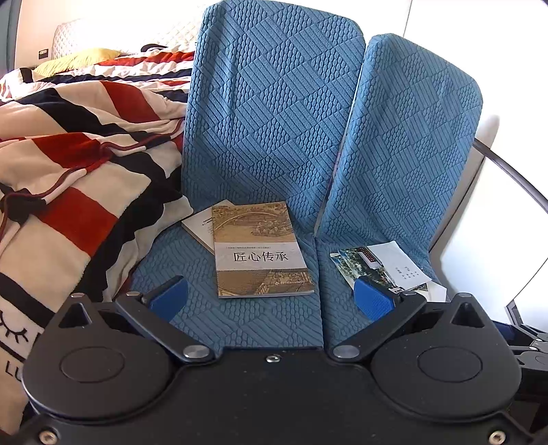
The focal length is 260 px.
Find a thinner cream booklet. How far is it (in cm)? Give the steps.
Pixel: (199, 226)
Opposite edges: (187, 231), (212, 230)
Apparent span = √((212 - 187)² + (231 - 230)²) = 25 px
Real span ≈ 5.9 cm
Depth = focal length × real span / apparent span = 260 × 5.9 / 25 = 61.4 cm
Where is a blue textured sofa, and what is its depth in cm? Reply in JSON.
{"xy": [274, 120], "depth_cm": 53.4}
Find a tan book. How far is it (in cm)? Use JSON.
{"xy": [260, 250], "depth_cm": 55.3}
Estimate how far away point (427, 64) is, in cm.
42.3
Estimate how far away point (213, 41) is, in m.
0.451
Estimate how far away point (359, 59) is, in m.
0.444
